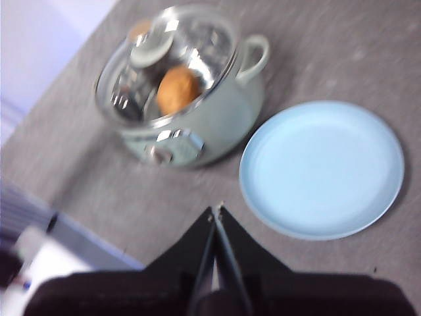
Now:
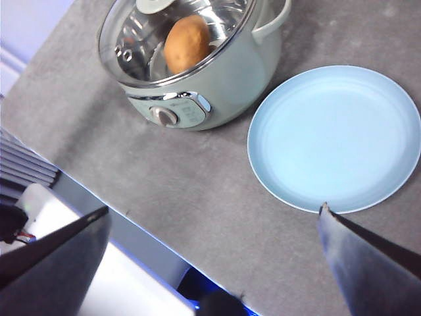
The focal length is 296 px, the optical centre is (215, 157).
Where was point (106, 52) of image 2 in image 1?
[103, 101]
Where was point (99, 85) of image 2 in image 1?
[95, 131]
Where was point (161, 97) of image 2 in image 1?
[155, 137]
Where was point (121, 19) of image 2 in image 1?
[116, 72]
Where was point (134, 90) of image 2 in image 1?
[129, 132]
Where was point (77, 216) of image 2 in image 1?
[73, 261]
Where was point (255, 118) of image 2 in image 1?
[245, 152]
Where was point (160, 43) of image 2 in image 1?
[153, 91]
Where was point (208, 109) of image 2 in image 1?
[200, 146]
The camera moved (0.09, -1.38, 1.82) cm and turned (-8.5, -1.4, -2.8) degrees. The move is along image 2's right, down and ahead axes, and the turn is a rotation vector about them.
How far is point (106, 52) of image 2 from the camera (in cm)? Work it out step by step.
Same point in image 1: (103, 101)
Lens distortion: small
Corrected for the turn = (103, 101) rotated by (8.5, 1.4, 2.8) degrees = (111, 49)
Disparity in x = 111 - 106 = 5 px, too small to triangulate
Depth by eye ≈ 42.9 cm
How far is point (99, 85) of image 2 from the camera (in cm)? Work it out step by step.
Same point in image 1: (95, 131)
Lens distortion: small
Corrected for the turn = (95, 131) rotated by (8.5, 1.4, 2.8) degrees = (103, 80)
Disparity in y = 80 - 85 = -5 px, too small to triangulate
Depth by eye ≈ 61.4 cm
